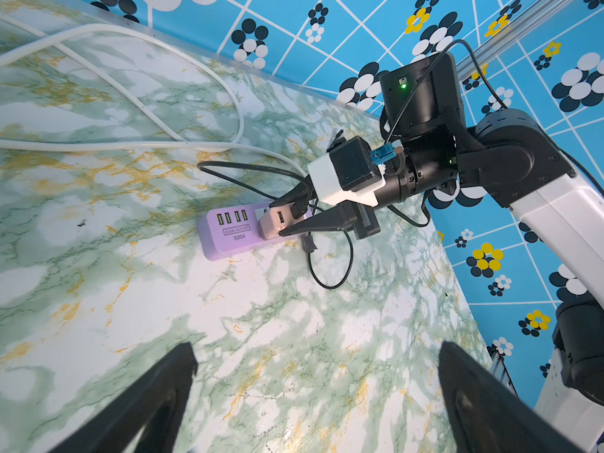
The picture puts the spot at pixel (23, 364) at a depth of 0.196 metres.
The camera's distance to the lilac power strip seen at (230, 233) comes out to 0.297 metres.
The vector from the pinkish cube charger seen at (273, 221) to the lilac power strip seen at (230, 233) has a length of 0.056 metres.
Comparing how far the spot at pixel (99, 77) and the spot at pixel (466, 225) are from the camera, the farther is the spot at pixel (466, 225).
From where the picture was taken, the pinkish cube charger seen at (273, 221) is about 0.280 metres away.
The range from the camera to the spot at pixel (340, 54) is 0.537 metres.
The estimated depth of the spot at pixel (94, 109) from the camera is 0.279 metres.
